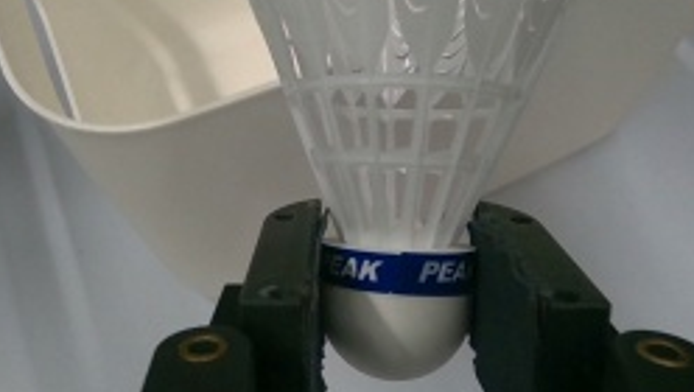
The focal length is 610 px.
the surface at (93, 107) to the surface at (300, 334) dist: 212 mm
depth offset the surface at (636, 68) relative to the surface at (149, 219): 59 mm
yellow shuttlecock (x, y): not found
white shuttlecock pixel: (415, 49)
